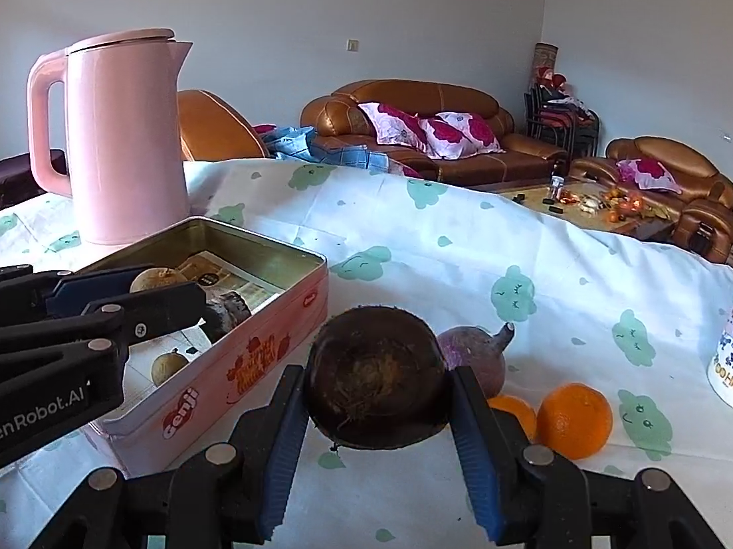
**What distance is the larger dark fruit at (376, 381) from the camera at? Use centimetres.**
10.7cm

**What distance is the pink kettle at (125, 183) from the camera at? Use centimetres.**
34.5cm

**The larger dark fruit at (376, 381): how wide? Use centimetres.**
4.0cm

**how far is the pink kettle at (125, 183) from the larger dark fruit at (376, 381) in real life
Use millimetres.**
364mm

